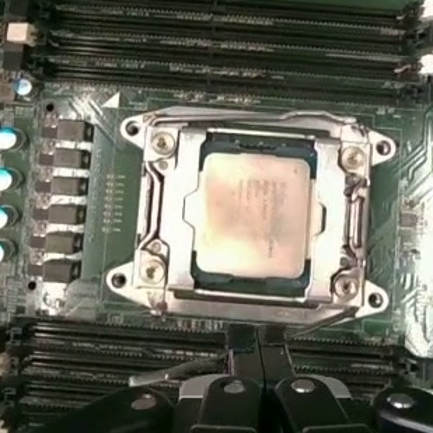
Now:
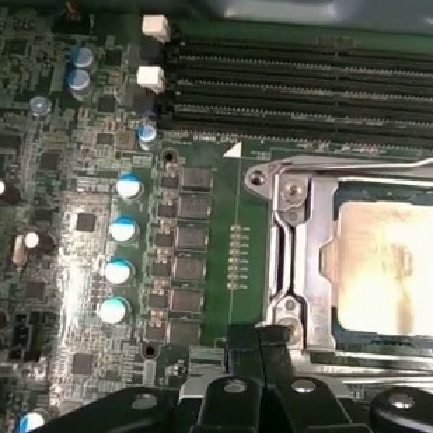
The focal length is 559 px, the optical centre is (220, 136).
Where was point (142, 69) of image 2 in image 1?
[11, 25]
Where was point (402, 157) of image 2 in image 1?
[276, 107]
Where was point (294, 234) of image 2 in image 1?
[163, 183]
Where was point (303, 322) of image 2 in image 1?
[166, 264]
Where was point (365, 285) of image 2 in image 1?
[224, 231]
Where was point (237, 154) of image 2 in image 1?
[115, 105]
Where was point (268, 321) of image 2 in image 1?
[135, 262]
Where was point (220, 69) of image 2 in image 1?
[100, 19]
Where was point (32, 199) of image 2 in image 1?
out of view
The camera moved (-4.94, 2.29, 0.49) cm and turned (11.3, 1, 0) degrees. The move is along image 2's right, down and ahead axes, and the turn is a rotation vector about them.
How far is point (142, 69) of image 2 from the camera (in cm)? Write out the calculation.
Same point in image 1: (11, 25)
Lens distortion: small
With the camera's turn undone = (11, 25) rotated by (-11.3, -1, 0) degrees = (4, 136)
Shift in x = 4 - 142 = -138 px
Pixels from centre = 4 - 220 = -216 px
Depth = (focal length * move right - pixels from centre * move ahead) / shift = (559 * (-4.94) - (-216) * 0.49) / (-138) = (-2761.46 - (-105.84)) / (-138) = -2655.62 / (-138) = 19.2 cm
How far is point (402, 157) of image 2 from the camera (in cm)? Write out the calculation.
Same point in image 1: (276, 107)
Lens distortion: small
With the camera's turn undone = (276, 107) rotated by (-11.3, -1, 0) degrees = (267, 218)
Shift in x = 267 - 402 = -135 px
Pixels from centre = 267 - 220 = 47 px
Depth = (focal length * move right - pixels from centre * move ahead) / shift = (559 * (-4.94) - 47 * 0.49) / (-135) = (-2761.46 - 23.03) / (-135) = -2784.49 / (-135) = 20.6 cm
